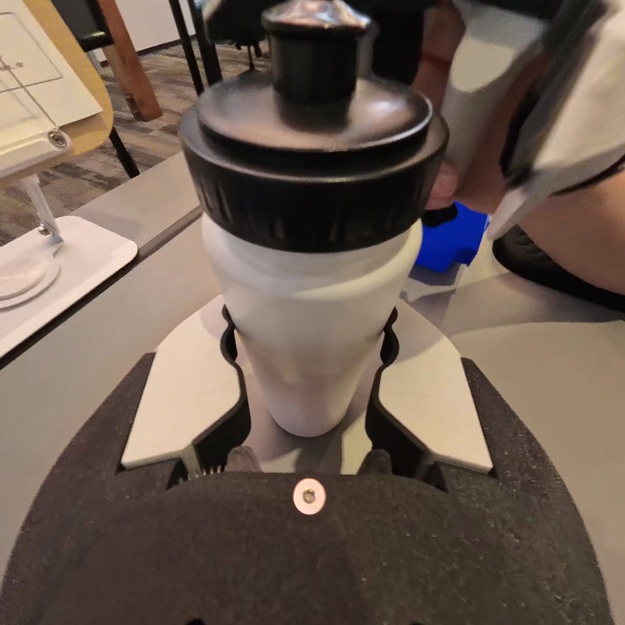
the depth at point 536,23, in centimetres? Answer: 7.5
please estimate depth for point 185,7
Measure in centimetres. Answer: 367.7
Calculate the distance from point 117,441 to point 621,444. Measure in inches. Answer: 13.4
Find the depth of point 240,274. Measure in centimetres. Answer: 7.0
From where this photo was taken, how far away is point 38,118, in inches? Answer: 8.5
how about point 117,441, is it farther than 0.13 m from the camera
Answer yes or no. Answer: No.
